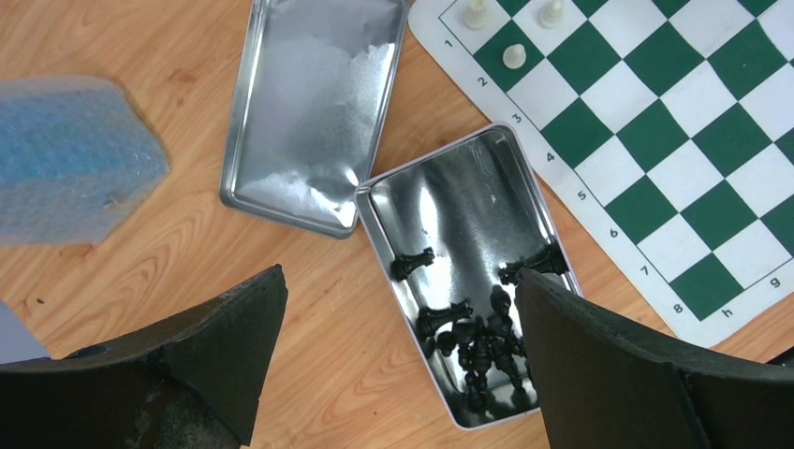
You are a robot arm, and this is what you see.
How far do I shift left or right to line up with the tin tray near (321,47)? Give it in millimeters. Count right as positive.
-63
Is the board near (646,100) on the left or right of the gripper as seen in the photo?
right
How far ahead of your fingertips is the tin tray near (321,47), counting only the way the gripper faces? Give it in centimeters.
22.2
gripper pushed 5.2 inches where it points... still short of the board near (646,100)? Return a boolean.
True
